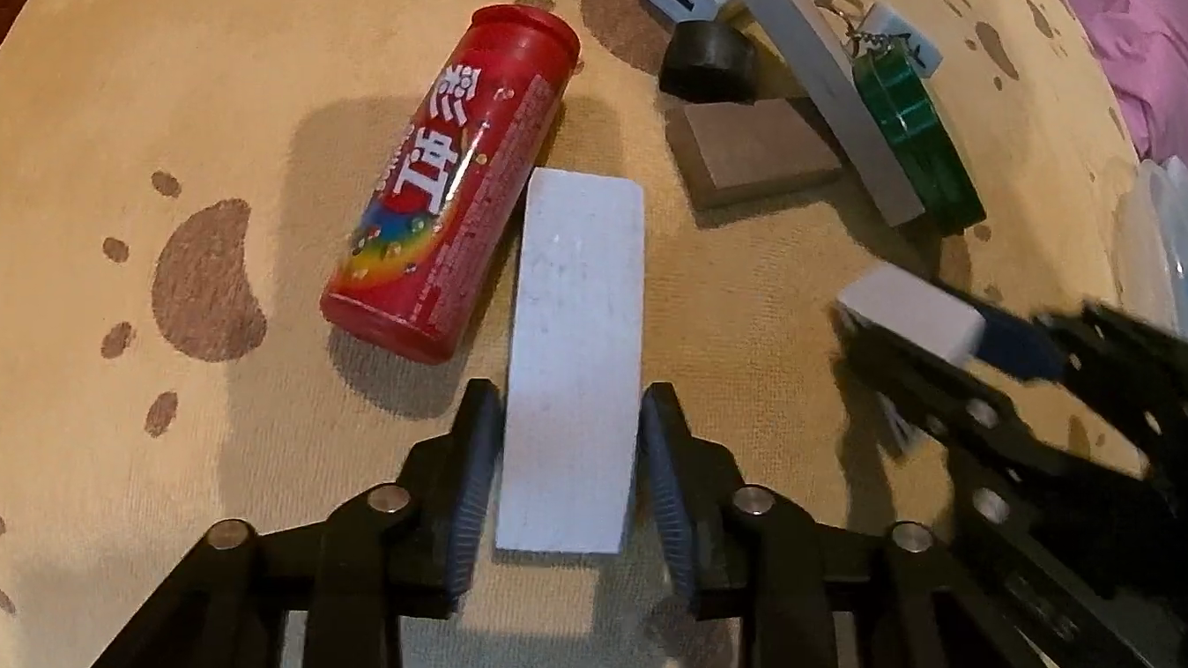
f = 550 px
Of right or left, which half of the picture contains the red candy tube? left
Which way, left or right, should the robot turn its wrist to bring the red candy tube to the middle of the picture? left
